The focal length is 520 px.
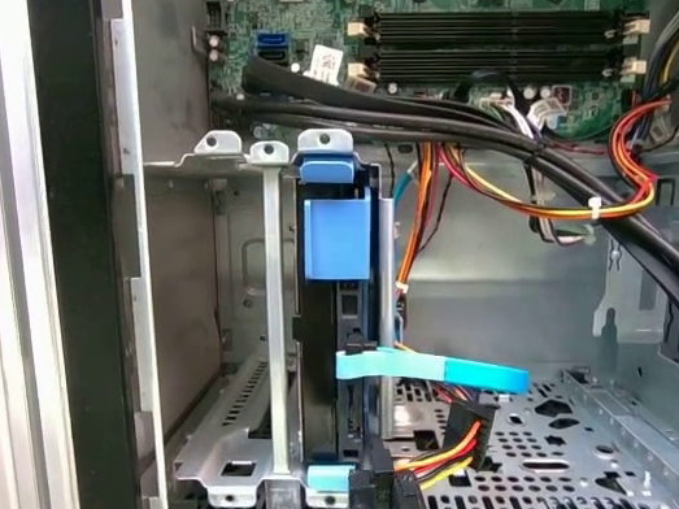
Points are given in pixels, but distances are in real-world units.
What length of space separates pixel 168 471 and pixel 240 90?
0.209 metres

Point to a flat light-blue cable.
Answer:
(436,372)

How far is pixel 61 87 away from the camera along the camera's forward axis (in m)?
0.149

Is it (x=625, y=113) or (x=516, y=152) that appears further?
(x=625, y=113)

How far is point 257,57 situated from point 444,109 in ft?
0.294

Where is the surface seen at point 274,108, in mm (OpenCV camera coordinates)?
(-30, -67, 239)

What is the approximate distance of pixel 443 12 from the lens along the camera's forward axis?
0.285 m

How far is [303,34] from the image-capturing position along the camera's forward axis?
295 millimetres

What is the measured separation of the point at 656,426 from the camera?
10.10 inches

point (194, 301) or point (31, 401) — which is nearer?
point (194, 301)

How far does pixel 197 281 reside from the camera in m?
0.288

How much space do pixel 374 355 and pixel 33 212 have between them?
0.274 m

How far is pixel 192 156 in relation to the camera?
16.8 cm

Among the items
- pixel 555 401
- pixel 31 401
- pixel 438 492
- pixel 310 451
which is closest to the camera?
pixel 310 451

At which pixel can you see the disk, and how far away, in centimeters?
(329,352), 17.7 centimeters

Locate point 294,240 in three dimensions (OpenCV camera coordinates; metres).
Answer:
(-0.015, -0.005, 0.177)

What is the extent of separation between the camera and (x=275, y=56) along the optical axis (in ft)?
0.955

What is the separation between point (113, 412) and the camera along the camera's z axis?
16.1 centimetres

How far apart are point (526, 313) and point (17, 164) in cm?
33.8

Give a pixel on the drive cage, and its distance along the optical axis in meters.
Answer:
[238,338], 0.332 meters
